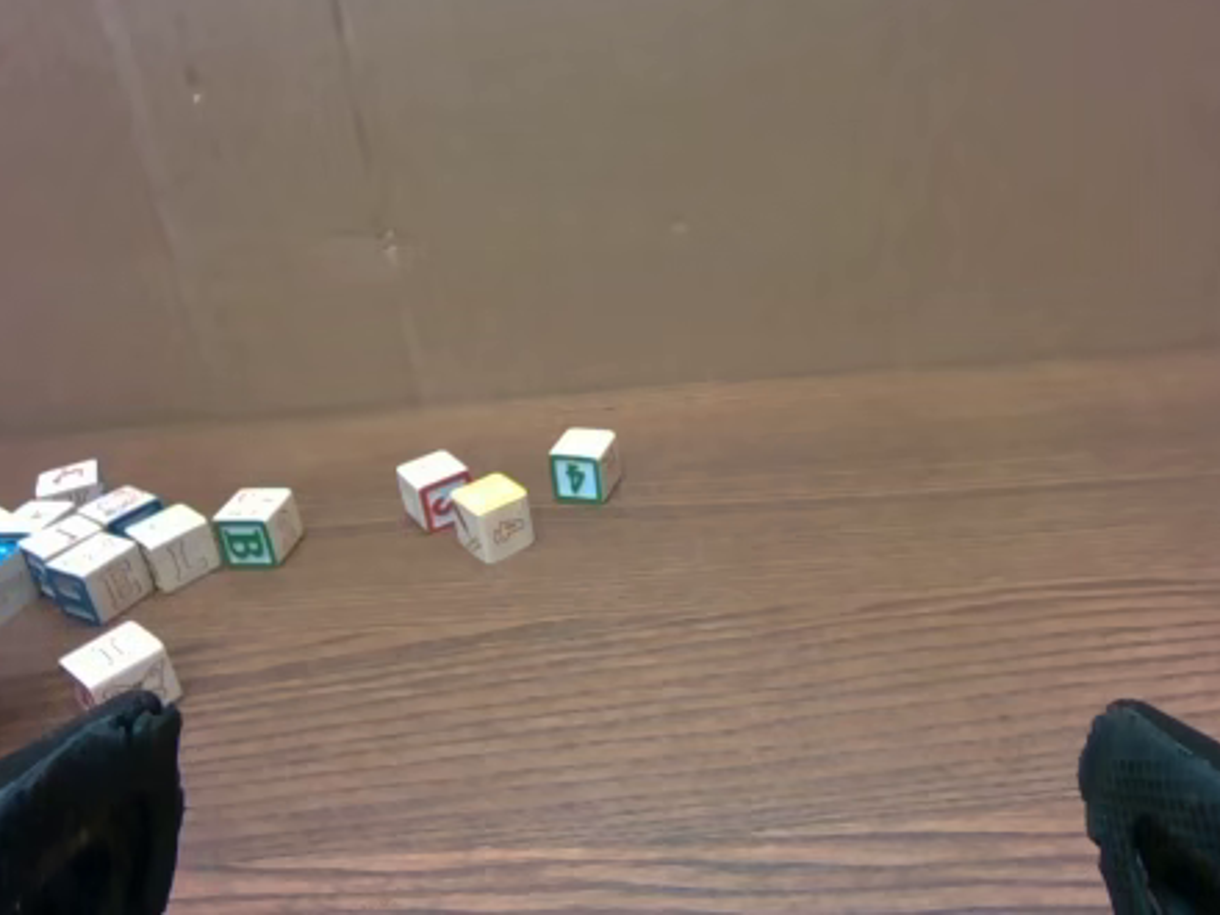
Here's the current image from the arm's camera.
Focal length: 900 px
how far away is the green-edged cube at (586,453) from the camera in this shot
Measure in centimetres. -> The camera is 49.0 centimetres from the green-edged cube at (586,453).
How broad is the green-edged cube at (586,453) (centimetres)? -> Around 3.8 centimetres, I'd say.
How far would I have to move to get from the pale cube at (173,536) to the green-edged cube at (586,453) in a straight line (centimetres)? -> Just about 21.2 centimetres.
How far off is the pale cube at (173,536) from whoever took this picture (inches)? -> It's 17.6 inches away.
